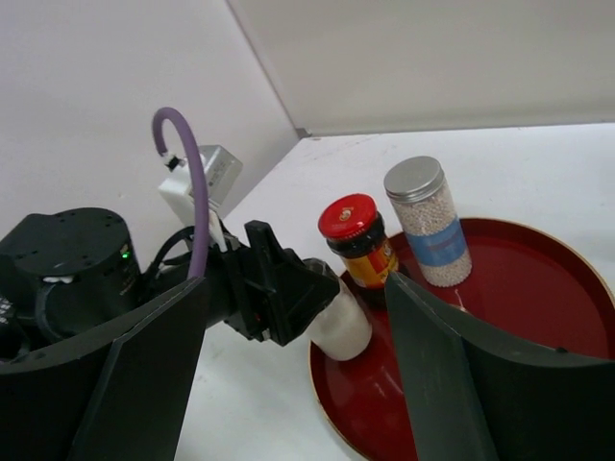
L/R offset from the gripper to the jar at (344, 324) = Right 4.2 centimeters
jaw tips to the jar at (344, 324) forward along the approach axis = 9.9 centimeters
